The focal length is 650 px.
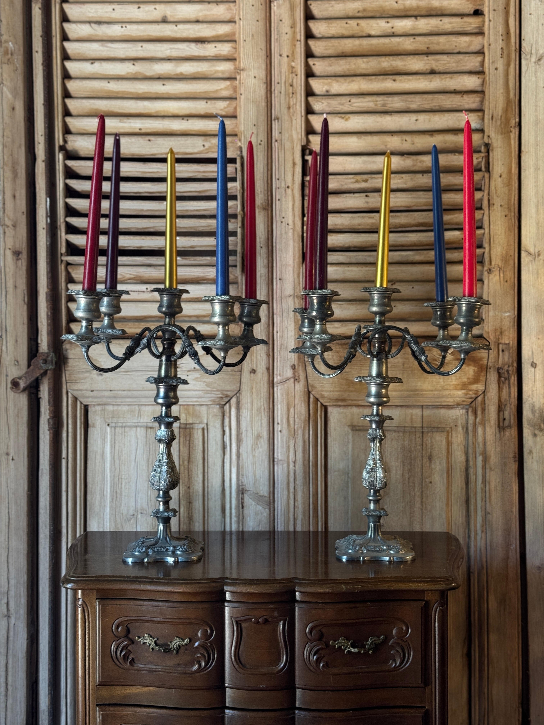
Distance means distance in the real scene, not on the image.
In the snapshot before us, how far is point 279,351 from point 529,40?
3.17 feet

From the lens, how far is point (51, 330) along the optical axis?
1609 millimetres

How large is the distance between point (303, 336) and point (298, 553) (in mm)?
440

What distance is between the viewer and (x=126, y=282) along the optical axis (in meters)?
1.61

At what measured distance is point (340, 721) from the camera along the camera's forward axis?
1.15m

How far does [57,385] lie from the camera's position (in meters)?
1.63

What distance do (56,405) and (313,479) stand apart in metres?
0.67

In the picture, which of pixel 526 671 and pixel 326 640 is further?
pixel 526 671

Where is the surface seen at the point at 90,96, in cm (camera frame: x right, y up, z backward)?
(-45, 66, -162)

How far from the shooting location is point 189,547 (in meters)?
1.28

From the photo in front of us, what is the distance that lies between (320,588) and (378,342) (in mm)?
476

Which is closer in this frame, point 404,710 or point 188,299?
point 404,710

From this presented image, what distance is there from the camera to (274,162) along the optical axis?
1610 millimetres

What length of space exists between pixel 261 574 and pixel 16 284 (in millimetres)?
949

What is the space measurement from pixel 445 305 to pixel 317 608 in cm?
62

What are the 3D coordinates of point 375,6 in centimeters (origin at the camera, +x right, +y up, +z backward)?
(25, 87, -158)

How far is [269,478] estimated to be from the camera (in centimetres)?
161

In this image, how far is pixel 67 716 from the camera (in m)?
1.61

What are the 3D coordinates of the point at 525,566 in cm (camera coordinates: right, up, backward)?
(62, -50, -158)

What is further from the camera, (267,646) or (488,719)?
(488,719)

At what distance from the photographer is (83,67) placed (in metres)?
1.61
